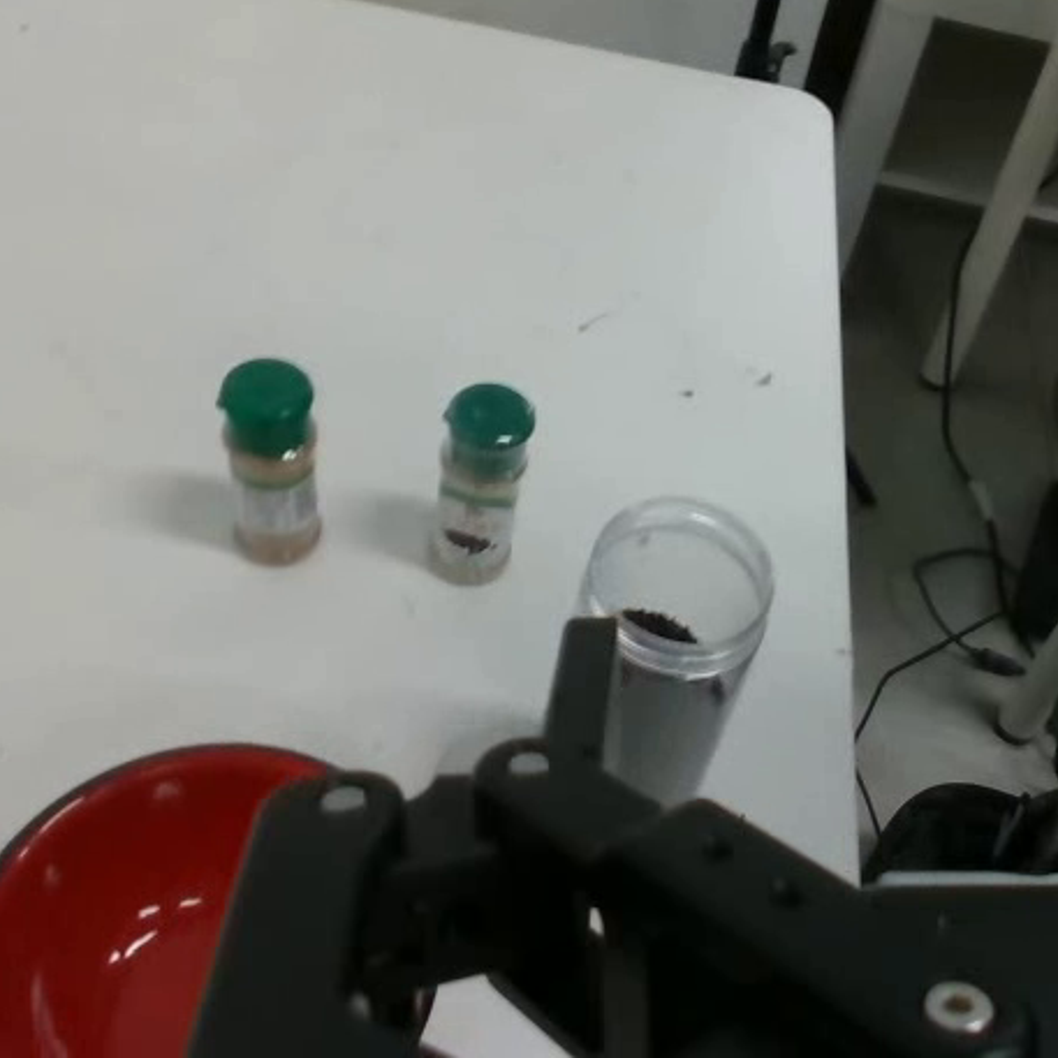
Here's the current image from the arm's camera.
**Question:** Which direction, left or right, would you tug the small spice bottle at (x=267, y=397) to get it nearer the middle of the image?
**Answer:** Right

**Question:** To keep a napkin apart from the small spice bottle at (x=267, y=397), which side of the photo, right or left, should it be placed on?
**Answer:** Right

